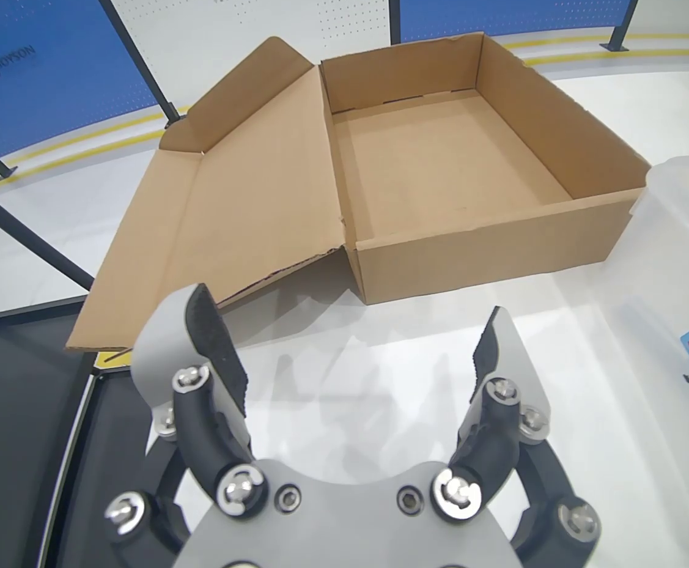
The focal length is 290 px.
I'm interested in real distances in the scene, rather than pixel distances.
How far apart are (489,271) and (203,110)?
38.7 cm

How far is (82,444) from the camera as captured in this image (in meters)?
0.344

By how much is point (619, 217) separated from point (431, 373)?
0.160 metres

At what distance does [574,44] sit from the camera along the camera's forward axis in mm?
1479

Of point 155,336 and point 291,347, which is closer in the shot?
point 155,336

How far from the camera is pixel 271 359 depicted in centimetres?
22.1

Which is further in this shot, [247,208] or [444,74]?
[444,74]

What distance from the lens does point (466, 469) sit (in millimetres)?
61

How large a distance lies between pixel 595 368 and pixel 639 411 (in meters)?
0.032

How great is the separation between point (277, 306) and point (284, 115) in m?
0.215

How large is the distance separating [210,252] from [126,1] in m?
1.576

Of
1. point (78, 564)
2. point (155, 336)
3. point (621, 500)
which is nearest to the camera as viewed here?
point (155, 336)

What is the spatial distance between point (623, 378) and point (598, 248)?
0.306ft

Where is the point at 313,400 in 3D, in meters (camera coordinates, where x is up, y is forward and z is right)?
(-0.081, 0.199, -0.022)

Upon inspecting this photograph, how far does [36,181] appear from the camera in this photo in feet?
3.992

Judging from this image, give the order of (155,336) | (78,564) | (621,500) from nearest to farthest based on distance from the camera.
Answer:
(155,336)
(621,500)
(78,564)

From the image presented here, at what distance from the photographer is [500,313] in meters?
0.115

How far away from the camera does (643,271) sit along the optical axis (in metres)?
0.218

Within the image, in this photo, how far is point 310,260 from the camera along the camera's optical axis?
17.9 centimetres

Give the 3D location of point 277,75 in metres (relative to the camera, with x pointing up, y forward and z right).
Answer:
(0.250, 0.347, -0.080)

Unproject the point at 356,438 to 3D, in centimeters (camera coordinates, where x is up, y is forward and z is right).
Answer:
(-9.8, 18.2, 0.8)

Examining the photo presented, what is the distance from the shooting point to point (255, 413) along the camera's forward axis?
19.8 cm

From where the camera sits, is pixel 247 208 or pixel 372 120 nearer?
pixel 247 208
